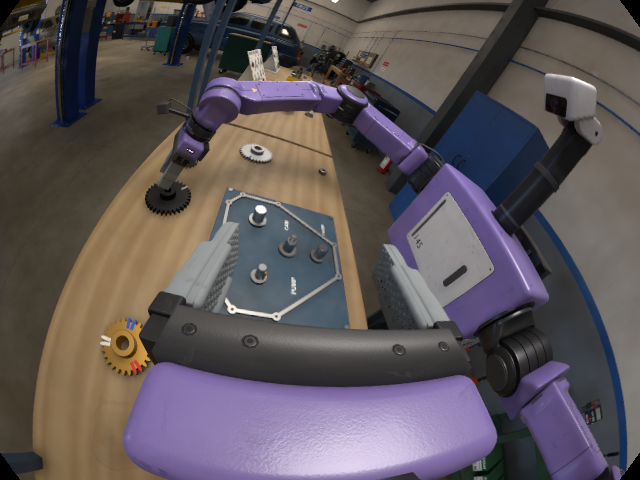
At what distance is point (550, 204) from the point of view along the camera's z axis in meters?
1.279

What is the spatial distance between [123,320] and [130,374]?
9.0 centimetres

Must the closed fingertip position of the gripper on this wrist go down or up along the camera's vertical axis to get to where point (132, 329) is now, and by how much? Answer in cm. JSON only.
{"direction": "down", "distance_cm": 13.6}

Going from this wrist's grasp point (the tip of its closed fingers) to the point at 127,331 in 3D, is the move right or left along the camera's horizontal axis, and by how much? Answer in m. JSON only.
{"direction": "left", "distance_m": 0.290}

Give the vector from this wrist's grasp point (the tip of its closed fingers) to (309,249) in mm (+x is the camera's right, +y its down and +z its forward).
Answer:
(-18, 14, 392)

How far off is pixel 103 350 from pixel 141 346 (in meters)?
0.072

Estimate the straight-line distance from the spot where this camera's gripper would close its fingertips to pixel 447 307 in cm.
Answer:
33.2

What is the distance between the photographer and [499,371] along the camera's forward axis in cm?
22.8

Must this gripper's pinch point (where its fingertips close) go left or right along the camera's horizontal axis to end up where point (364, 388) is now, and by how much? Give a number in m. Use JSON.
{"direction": "right", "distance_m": 0.018}

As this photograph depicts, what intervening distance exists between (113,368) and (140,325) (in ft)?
0.298

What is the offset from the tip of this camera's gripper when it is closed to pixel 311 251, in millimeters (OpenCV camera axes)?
(-13, 19, 380)

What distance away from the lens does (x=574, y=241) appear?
1029mm

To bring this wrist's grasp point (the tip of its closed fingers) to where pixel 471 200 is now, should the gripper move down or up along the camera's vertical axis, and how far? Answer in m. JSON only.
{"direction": "up", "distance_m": 0.081}

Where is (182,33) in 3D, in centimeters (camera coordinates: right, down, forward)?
(-306.9, -461.0, 301.7)

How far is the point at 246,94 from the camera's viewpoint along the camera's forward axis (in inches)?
14.10

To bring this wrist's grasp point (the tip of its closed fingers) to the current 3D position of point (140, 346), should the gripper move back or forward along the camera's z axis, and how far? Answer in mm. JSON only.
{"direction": "forward", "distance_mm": 105}

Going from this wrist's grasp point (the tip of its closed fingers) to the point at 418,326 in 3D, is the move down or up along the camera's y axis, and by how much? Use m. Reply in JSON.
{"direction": "down", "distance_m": 0.030}

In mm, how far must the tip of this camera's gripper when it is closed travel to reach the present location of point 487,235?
328

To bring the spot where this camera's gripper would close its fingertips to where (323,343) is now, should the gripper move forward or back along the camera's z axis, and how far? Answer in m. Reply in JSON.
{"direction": "back", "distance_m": 0.093}

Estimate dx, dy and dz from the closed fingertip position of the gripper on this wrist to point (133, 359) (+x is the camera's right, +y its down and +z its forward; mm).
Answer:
(-280, 176, 87)
